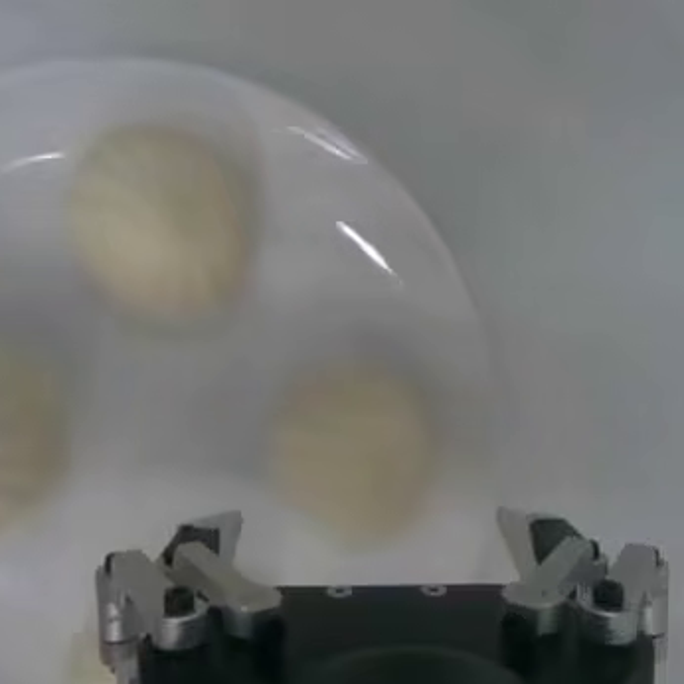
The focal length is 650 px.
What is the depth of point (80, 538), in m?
0.276
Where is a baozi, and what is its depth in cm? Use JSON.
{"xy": [352, 445], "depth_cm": 31.4}
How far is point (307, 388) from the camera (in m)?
0.309
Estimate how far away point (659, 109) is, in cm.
39.8
